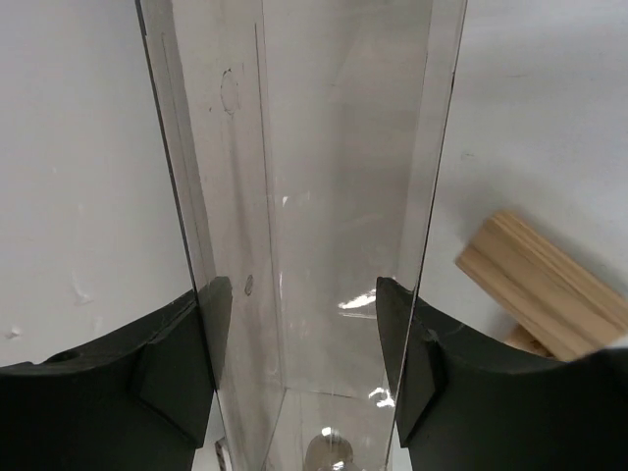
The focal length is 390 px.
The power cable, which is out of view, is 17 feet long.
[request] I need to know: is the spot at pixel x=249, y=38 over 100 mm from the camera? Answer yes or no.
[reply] Yes
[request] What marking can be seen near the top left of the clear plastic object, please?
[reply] A faint, roughly oval outline
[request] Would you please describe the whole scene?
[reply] Two black gripper fingers are on either side of a tall, clear plastic object with straight edges and shiny reflections. Behind it is a pale, whitish surface, and a tan, wood-like piece with grooves lies at the right. A small rounded, brownish shape is visible near the bottom.
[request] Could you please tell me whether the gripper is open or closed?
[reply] Open, around a clear object
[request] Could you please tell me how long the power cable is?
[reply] 17 feet
